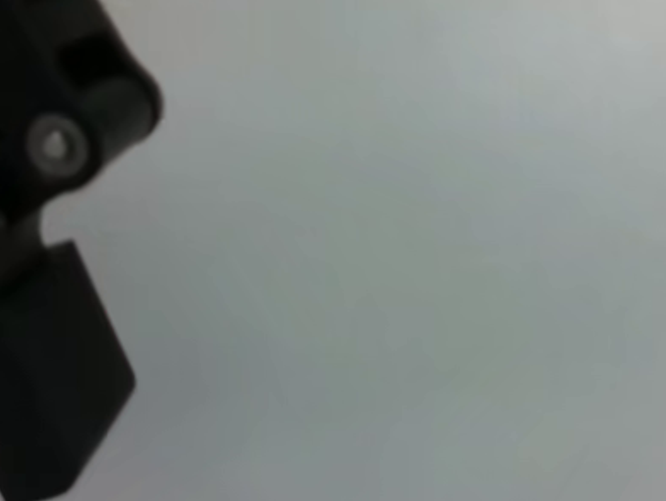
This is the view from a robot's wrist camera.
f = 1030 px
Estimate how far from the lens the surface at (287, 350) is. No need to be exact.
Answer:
Approximately 9 inches.
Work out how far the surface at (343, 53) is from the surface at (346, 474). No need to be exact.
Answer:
Approximately 4 inches.
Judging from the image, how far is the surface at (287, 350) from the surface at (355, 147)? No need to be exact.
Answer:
Approximately 2 inches.
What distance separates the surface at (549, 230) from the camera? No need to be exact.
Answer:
Approximately 9 inches.
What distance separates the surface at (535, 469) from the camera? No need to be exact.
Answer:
Approximately 8 inches.
